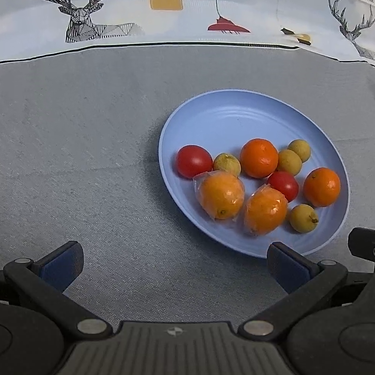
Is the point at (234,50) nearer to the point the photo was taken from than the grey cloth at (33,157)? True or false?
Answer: False
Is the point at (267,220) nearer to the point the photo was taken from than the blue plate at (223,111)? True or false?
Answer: True
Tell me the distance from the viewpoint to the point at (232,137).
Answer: 29.8 centimeters
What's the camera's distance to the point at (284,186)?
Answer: 25.1 centimeters
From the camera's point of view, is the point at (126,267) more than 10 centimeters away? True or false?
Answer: True
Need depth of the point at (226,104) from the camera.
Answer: 31.2 centimeters
